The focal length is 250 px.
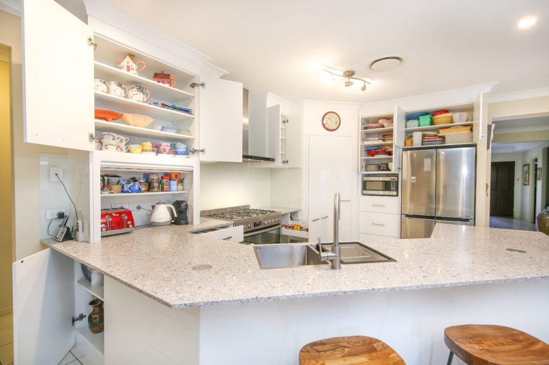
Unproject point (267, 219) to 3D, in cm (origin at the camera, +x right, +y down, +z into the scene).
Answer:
(-8, 43, 291)

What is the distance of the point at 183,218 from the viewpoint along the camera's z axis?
2.16 meters

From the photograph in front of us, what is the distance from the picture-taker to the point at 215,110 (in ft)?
7.57

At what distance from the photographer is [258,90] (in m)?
3.14

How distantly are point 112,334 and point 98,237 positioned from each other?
577mm

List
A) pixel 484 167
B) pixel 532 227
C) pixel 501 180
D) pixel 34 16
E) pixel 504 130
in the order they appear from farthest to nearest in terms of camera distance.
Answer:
pixel 501 180 > pixel 532 227 > pixel 504 130 > pixel 484 167 > pixel 34 16

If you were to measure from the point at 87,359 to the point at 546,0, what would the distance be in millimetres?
3643

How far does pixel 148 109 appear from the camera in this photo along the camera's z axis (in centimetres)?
196

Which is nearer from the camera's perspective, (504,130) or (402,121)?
(402,121)

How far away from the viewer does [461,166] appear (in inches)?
120

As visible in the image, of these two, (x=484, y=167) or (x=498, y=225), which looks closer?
(x=484, y=167)

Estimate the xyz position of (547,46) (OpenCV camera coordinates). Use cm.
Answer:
(219, -110, 201)

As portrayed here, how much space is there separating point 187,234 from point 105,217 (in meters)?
0.55

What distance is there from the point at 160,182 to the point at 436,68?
2.79m

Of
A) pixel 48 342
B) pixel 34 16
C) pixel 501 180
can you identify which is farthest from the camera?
pixel 501 180

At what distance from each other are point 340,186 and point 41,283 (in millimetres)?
3192

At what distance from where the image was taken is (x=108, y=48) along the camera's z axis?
5.60 feet

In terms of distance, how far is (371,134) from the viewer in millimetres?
3863

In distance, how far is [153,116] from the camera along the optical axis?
7.08 feet

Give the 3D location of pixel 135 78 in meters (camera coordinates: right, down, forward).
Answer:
(-0.98, -0.74, 1.78)

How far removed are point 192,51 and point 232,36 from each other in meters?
0.39

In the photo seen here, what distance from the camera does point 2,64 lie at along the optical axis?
2199mm

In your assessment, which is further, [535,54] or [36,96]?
[535,54]
